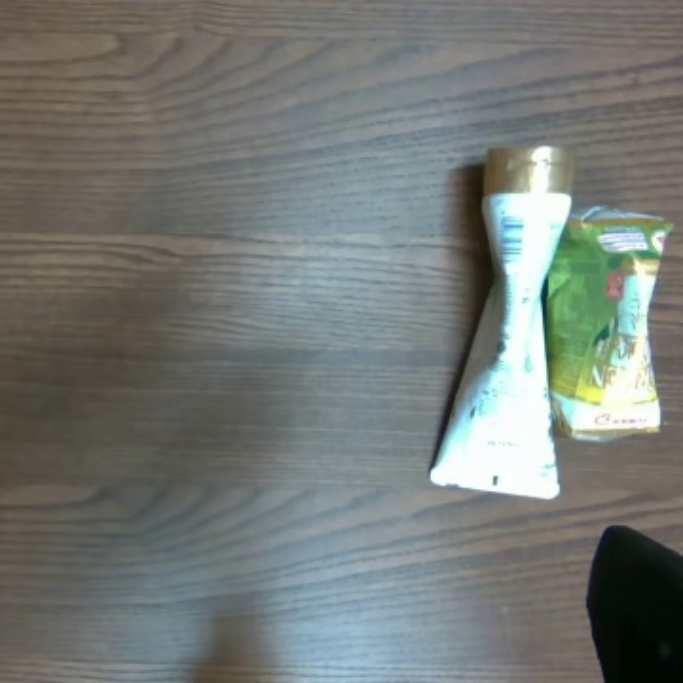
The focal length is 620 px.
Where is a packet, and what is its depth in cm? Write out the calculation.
Pixel: (609, 247)
Opposite edges: (598, 440), (612, 209)
Size in pixels = sqrt((612 - 598)**2 + (440 - 209)**2) = 231 px
Actual size ~ 13.4 cm
Distance = focal length * actual size / size in pixels = 620 * 13.4 / 231 = 36.0 cm
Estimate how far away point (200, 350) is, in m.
0.396
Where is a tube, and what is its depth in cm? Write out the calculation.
Pixel: (496, 446)
Opposite edges: (494, 490), (509, 149)
Size in pixels = sqrt((509 - 494)**2 + (490 - 149)**2) = 341 px
Actual size ~ 20.4 cm
Distance = focal length * actual size / size in pixels = 620 * 20.4 / 341 = 37.1 cm
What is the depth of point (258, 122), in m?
0.385
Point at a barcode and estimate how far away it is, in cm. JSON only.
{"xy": [513, 224], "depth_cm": 33.9}
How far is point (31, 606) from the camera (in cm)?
41.0
